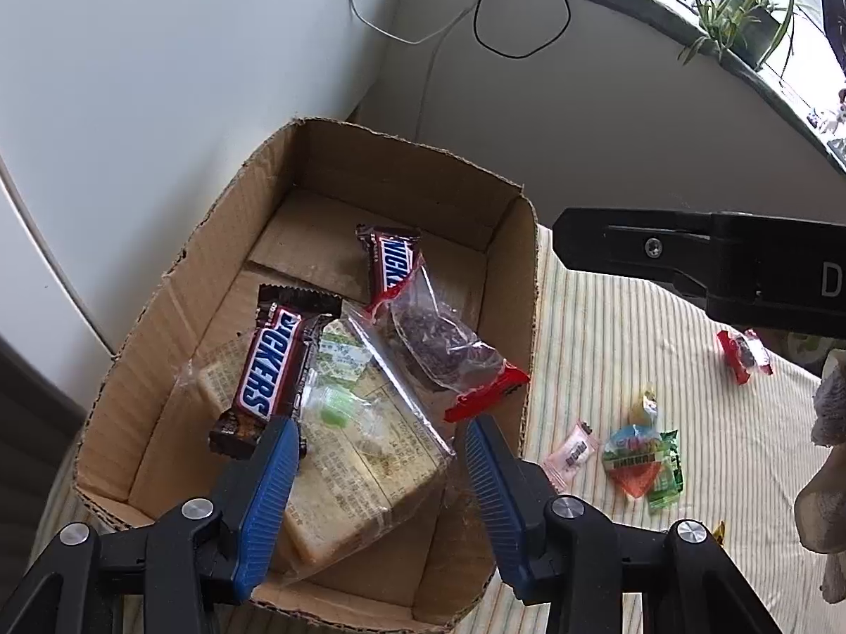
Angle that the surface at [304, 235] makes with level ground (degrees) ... 1
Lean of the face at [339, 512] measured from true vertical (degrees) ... 88
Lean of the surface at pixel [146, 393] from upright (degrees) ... 6
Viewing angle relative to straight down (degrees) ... 35
